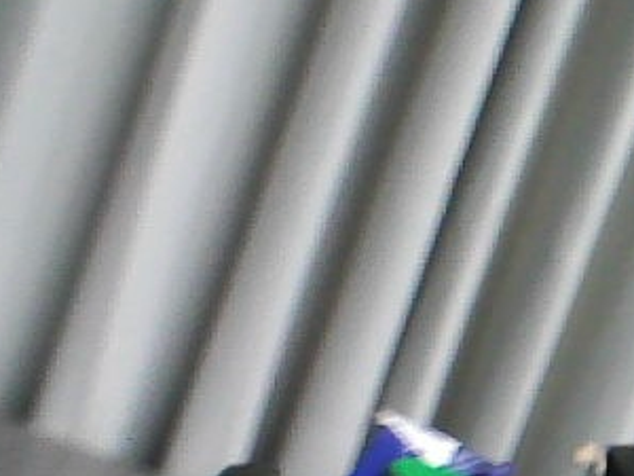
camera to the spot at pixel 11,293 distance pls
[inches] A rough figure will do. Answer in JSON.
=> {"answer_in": 34}
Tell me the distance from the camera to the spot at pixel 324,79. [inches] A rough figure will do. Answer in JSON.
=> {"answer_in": 31}
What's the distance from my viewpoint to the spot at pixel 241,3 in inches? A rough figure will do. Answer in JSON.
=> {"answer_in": 31}
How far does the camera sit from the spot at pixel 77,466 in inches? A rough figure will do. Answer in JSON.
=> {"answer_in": 31}
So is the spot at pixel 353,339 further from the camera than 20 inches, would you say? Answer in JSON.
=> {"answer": true}
